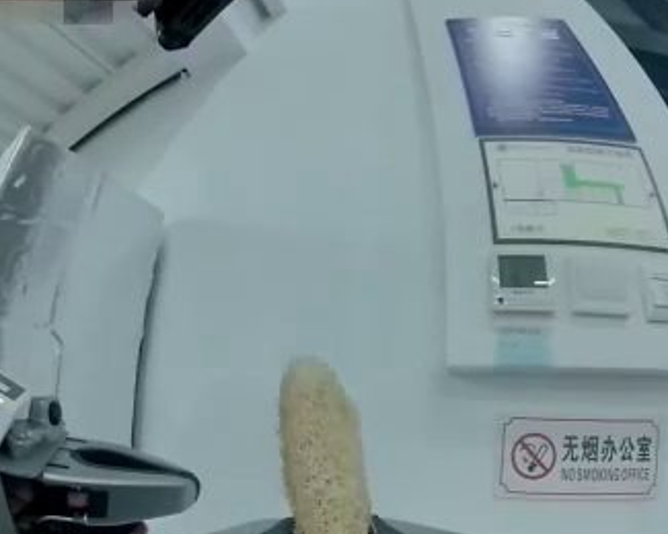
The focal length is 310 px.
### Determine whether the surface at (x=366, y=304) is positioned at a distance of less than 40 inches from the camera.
yes

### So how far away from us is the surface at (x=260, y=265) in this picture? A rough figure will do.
roughly 23 inches

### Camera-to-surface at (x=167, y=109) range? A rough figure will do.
roughly 41 inches

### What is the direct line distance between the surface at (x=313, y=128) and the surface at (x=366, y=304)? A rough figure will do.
roughly 17 inches

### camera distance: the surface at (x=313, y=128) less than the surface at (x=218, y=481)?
no

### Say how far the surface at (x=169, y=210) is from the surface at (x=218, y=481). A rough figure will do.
roughly 26 inches

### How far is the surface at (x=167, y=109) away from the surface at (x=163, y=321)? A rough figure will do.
roughly 33 inches

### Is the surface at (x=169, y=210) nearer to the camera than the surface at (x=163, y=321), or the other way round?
the surface at (x=163, y=321)

